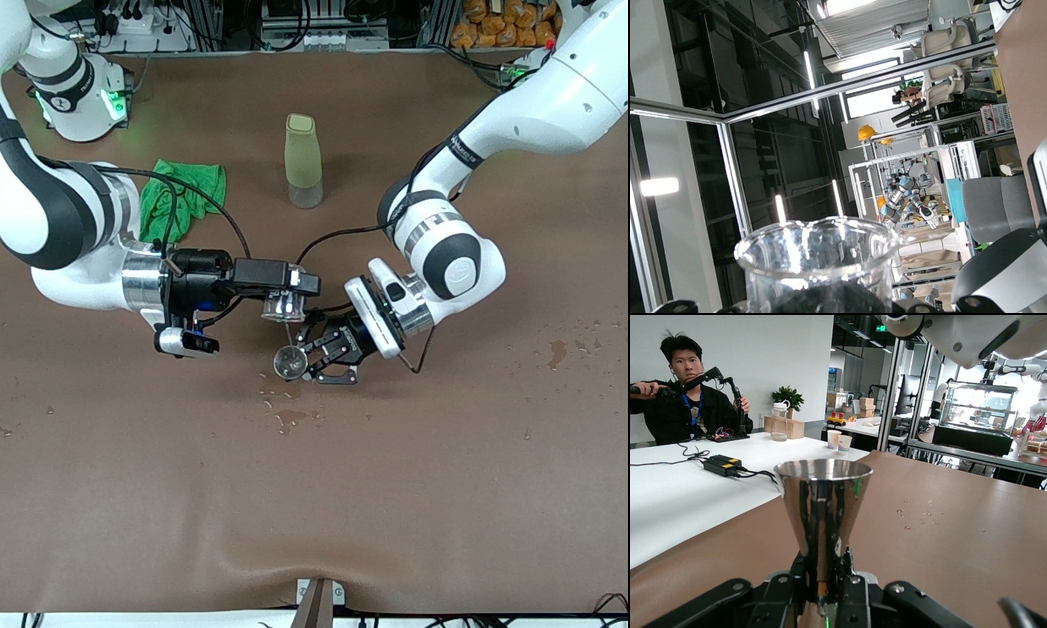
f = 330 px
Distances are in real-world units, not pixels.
Tell me how far it is between pixel [858, 309] and pixel [847, 311]. Approximately 0.3 centimetres.
Depth to pixel [984, 191], please. Approximately 209.8 centimetres.
So is pixel [1024, 70] further from the camera than 200 centimetres, would you say? Reply YES or NO. NO.
Give the depth of pixel [770, 308] relative to the camera. Approximately 9.7 centimetres.
